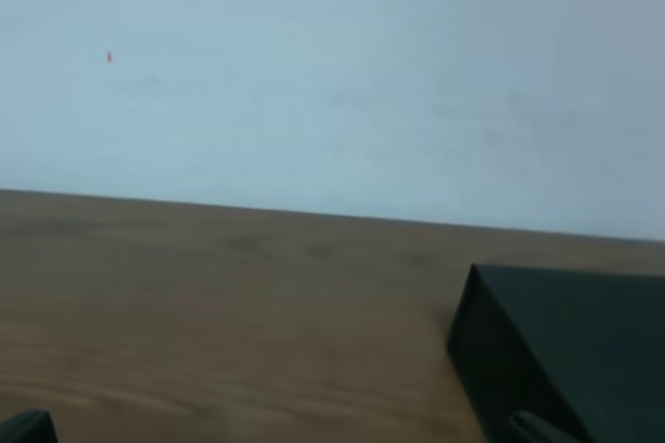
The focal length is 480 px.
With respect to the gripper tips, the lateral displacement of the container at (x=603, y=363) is 18.4 cm right.
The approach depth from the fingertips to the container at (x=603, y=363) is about 14.5 cm.
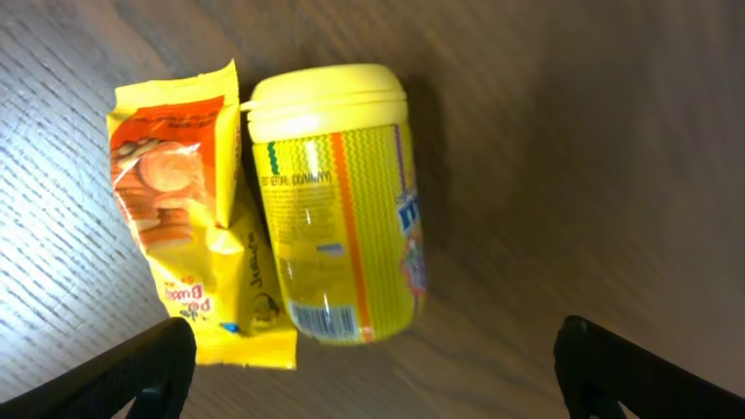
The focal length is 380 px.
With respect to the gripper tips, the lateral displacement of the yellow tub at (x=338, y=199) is 1.0 cm left.
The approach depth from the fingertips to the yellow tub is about 3.9 cm.
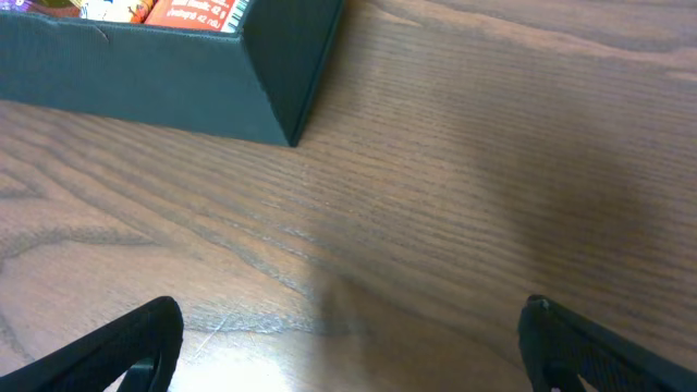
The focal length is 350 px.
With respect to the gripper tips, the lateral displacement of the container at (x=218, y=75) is 5.4 cm left.
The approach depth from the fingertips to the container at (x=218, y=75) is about 8.3 cm.
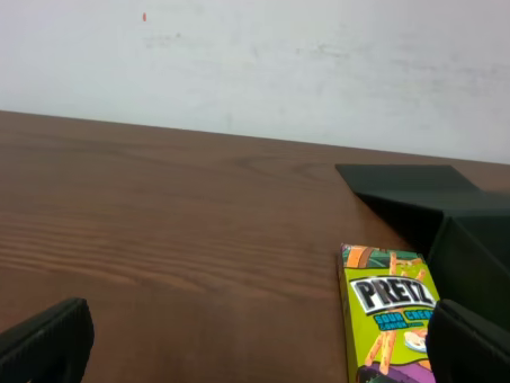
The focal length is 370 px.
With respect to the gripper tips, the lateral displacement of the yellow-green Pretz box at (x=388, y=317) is 9.8 cm right.
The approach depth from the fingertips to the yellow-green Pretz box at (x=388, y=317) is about 13.1 cm.
